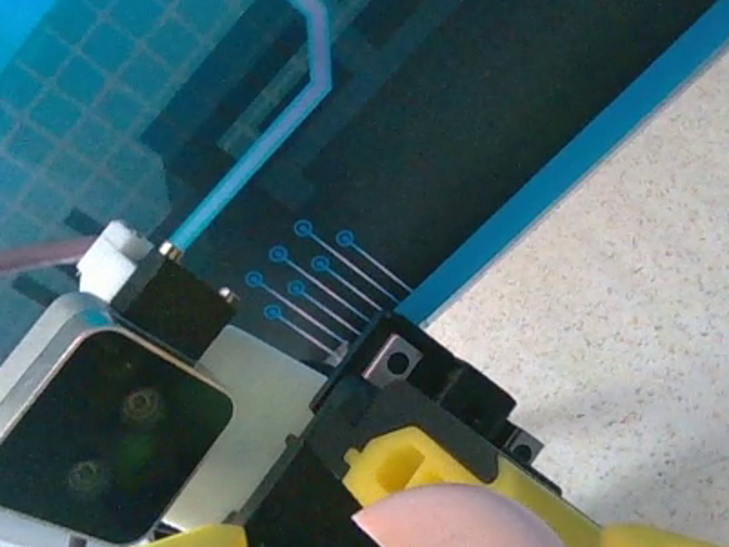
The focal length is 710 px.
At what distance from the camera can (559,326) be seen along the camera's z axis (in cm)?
54.2

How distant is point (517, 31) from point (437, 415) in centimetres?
56.3

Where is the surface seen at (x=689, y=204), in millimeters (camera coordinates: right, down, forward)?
(241, -51, 512)

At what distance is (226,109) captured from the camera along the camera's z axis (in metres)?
0.632

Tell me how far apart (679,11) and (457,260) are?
1.027 feet

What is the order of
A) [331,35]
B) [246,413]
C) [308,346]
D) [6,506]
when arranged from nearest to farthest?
1. [6,506]
2. [246,413]
3. [331,35]
4. [308,346]

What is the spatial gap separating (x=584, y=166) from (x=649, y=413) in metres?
0.285

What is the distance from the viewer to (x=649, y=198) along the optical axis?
1.796ft

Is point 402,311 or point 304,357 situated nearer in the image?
point 402,311

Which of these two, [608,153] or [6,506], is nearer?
[6,506]

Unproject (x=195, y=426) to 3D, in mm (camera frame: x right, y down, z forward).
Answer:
(-37, 33, 156)

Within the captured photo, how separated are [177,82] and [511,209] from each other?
0.333 meters

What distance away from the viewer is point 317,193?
2.242 ft

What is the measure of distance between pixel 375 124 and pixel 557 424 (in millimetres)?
321

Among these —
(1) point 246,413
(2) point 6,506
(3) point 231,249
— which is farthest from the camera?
(3) point 231,249

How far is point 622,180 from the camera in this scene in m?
0.585

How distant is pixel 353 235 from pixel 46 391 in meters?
0.579

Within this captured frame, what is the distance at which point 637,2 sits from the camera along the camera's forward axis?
2.090 feet

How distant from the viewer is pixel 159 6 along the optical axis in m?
0.584

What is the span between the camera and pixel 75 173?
2.096 ft

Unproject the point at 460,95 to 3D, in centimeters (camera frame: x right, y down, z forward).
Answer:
(8.9, -16.4, 65.6)

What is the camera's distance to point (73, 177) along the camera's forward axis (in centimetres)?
63.9

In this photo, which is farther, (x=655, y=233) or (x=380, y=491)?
(x=655, y=233)
